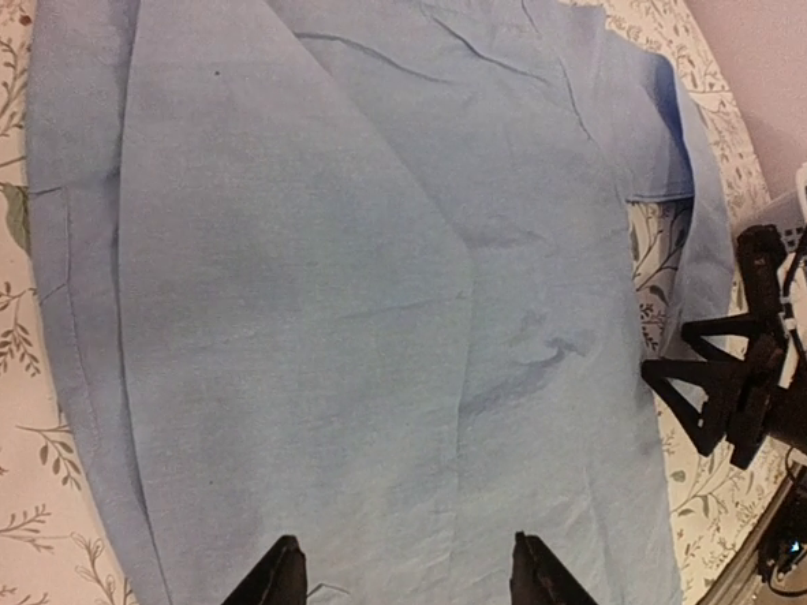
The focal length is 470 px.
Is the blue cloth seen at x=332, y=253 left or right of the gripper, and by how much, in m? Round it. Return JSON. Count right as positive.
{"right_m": -0.04}
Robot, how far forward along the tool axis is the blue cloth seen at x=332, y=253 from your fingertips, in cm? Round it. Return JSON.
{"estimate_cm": 14}
